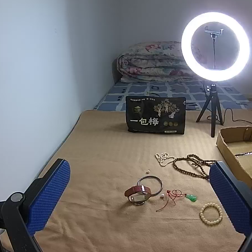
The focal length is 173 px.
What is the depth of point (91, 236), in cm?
30.1
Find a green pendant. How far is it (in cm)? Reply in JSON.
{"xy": [190, 198], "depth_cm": 38.7}
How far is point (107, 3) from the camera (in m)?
1.137
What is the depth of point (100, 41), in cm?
107.4
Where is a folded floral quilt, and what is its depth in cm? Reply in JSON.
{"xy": [151, 62], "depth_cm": 135.0}
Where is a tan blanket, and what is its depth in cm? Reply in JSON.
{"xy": [109, 230], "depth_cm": 31.9}
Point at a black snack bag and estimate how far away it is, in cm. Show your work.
Location: (155, 118)
Endpoints: (125, 114), (185, 115)
Size in pixels = sqrt((185 - 125)**2 + (115 - 114)**2) = 60 px
Real size ~ 23.5 cm
Distance = focal length * real size / size in pixels = 173 * 23.5 / 60 = 67.8 cm
